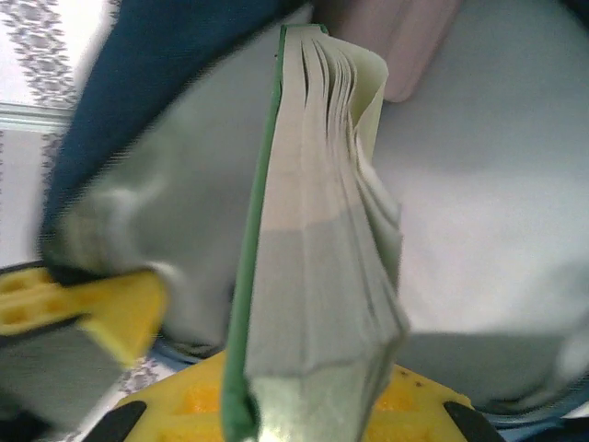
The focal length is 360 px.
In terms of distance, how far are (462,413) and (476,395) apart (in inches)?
7.41

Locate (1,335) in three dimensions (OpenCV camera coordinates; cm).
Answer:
(-10.0, 3.8, 12.2)

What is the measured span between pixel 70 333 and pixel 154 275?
0.048 m

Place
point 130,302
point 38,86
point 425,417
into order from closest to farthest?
point 425,417, point 130,302, point 38,86

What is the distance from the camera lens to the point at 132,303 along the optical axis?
15.6 cm

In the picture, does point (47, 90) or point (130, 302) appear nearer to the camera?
point (130, 302)

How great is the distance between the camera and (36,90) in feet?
2.214

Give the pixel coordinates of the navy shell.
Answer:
(139, 64)

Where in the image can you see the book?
(313, 258)

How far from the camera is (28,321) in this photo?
0.130 meters

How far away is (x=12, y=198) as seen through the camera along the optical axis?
2.269 feet

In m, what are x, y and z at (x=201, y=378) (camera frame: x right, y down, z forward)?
(-0.019, 0.031, 0.073)

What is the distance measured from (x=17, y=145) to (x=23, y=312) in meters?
0.760

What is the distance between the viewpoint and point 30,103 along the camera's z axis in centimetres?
70.9

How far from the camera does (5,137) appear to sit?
709 millimetres

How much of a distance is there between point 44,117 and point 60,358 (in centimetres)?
78.0

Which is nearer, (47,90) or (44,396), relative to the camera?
(44,396)

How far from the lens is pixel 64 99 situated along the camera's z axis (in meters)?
0.712

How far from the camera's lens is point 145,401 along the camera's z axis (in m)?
0.065
